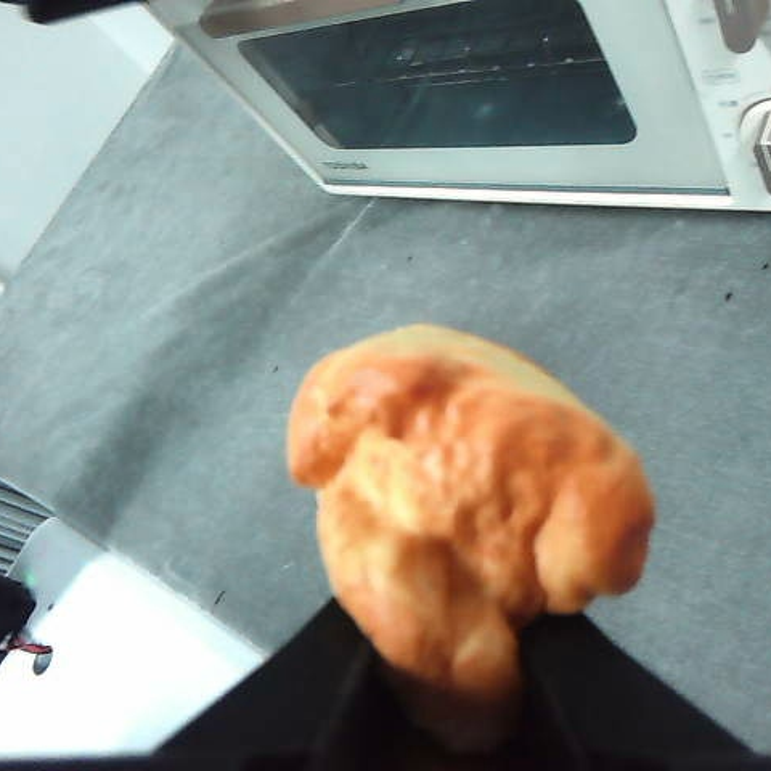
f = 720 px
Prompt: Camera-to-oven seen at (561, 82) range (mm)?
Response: 336 mm

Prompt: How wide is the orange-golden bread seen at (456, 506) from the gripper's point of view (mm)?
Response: 43 mm

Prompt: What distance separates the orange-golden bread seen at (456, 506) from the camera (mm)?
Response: 83 mm

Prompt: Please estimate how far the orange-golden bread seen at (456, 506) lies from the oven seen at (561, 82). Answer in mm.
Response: 301 mm

